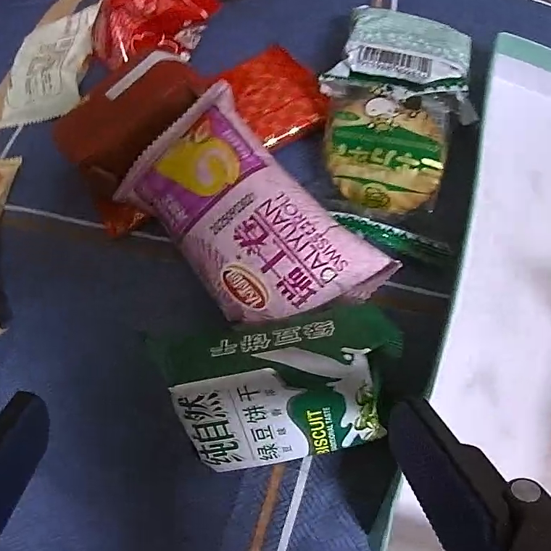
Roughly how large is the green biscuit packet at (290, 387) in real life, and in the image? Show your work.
Real size: about 6.1 cm
Edge pixels: (174, 407), (373, 374)
Size in the image = sqrt((373 - 174)^2 + (407 - 374)^2) = 202 px
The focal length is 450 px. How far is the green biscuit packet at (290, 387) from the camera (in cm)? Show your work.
Depth = focal length * real size / size in the image = 450 * 6.1 / 202 = 13.6 cm
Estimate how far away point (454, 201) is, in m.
0.172
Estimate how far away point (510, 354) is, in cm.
14.4
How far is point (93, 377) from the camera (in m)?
0.180
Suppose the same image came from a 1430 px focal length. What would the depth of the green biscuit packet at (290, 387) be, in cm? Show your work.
Depth = focal length * real size / size in the image = 1430 * 6.1 / 202 = 43.2 cm
